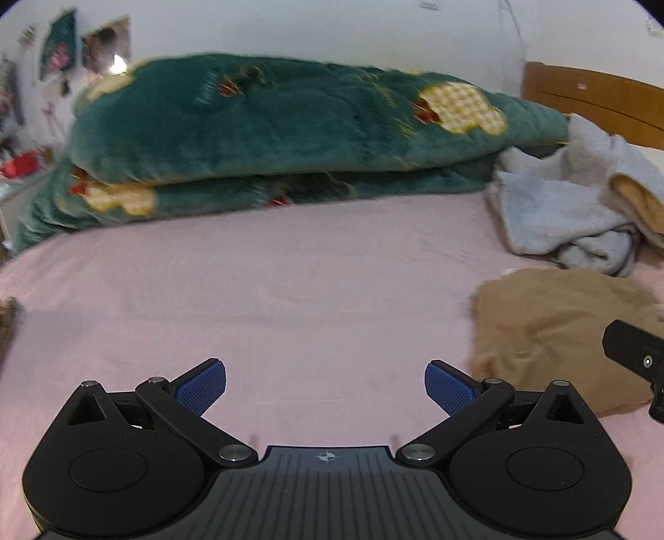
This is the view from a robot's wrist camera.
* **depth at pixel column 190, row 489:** 46 millimeters.
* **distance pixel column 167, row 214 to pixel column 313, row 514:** 699 millimeters.
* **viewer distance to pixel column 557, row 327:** 249 millimeters.
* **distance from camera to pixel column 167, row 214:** 612 millimeters.
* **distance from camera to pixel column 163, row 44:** 887 millimeters.
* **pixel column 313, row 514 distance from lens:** 44 millimeters.
